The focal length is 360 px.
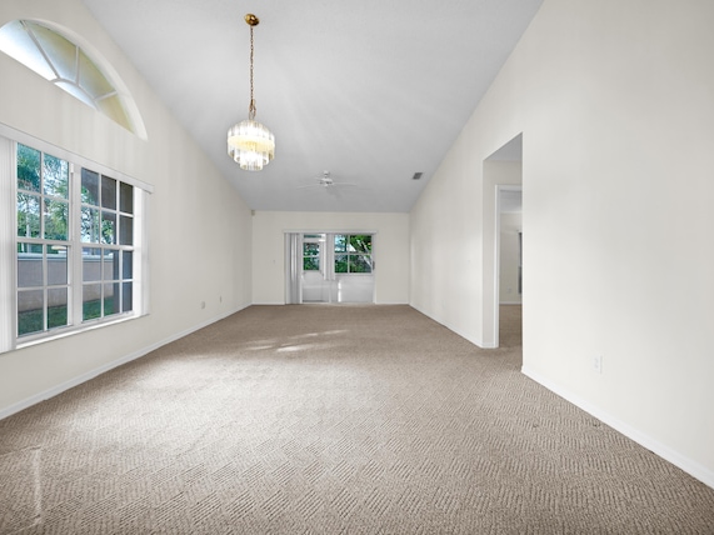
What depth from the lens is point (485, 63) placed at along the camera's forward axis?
398cm

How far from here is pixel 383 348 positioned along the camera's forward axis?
4508 millimetres

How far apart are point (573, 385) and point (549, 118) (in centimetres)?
218

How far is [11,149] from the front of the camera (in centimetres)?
240

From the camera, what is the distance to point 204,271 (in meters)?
5.83

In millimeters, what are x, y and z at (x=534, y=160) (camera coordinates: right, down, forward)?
(1613, -975, 3369)

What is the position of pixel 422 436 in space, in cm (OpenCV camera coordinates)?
(38, 100, 217)

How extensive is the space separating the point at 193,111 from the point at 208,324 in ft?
10.7

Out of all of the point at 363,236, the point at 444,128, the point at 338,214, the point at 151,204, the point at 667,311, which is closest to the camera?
the point at 667,311

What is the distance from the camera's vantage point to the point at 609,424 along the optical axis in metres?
2.40

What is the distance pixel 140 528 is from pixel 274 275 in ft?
25.9

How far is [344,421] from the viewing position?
92.9 inches

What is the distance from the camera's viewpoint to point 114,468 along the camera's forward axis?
69.8 inches

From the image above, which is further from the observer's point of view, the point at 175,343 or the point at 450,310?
the point at 450,310

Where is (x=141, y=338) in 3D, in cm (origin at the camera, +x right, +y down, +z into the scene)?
(-240, 79, 398)

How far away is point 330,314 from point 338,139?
349 centimetres

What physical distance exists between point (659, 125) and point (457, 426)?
2.08 meters

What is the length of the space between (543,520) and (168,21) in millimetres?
4552

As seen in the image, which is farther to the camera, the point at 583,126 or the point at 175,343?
the point at 175,343

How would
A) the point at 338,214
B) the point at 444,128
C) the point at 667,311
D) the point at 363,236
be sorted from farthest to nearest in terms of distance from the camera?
1. the point at 363,236
2. the point at 338,214
3. the point at 444,128
4. the point at 667,311

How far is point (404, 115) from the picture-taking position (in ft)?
16.8

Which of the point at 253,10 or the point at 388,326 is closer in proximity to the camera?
the point at 253,10

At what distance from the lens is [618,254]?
2358mm
